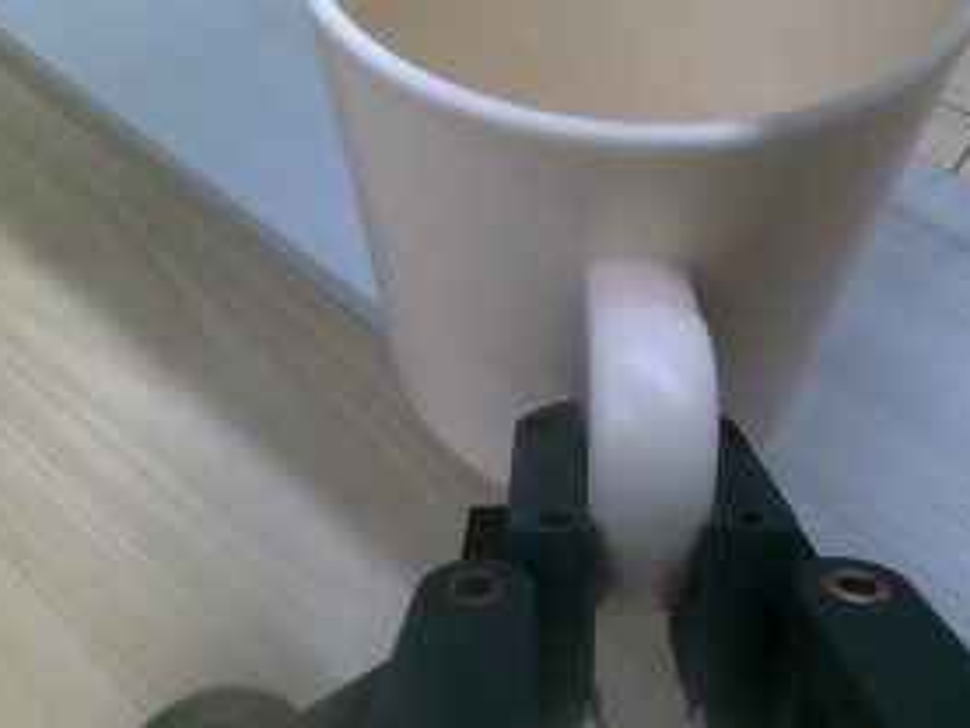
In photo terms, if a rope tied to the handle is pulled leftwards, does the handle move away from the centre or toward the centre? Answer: Toward the centre
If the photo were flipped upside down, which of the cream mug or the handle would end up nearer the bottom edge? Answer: The cream mug
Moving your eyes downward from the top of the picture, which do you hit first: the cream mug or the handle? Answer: The cream mug
